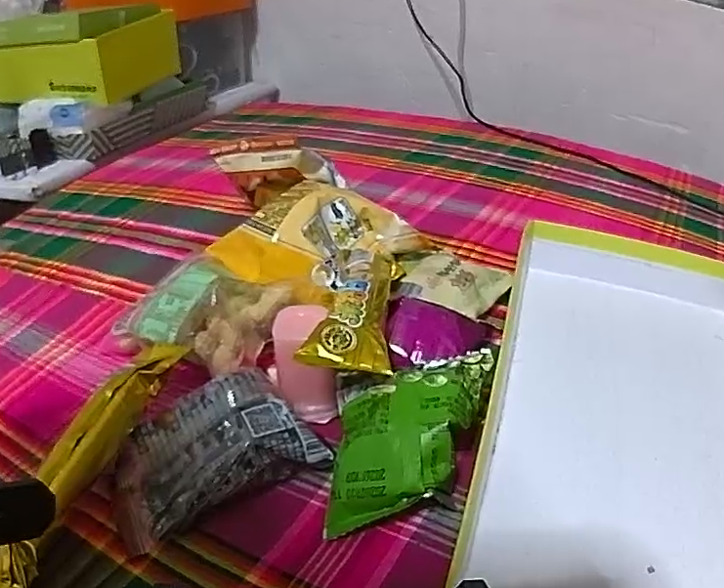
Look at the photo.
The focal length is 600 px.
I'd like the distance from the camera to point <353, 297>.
24.9 cm.
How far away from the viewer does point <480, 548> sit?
19.7 cm.
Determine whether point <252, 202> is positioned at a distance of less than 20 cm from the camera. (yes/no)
No.
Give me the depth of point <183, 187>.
52.7 cm.
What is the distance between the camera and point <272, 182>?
37.8 cm.
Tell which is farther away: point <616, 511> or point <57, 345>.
Point <57, 345>.
